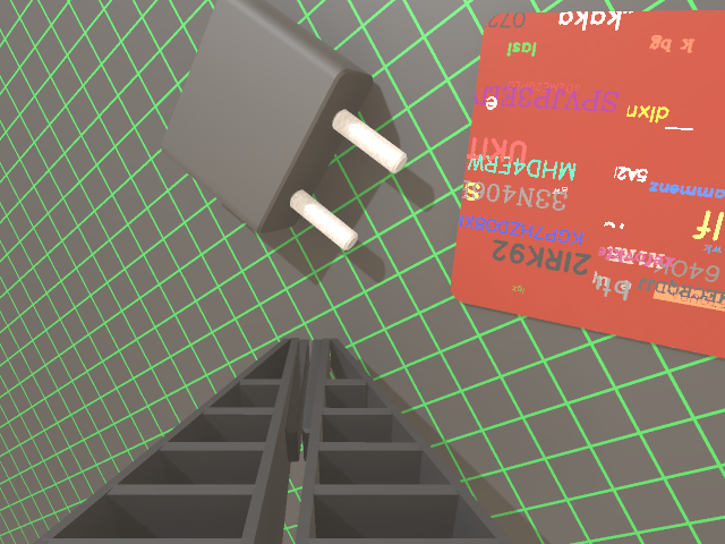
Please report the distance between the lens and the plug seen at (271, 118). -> around 10.0cm
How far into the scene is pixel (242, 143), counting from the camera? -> around 10.4cm
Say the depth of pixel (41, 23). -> around 14.4cm
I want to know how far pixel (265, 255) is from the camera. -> around 12.7cm
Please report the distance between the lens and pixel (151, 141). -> around 13.5cm
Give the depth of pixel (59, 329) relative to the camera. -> around 16.9cm
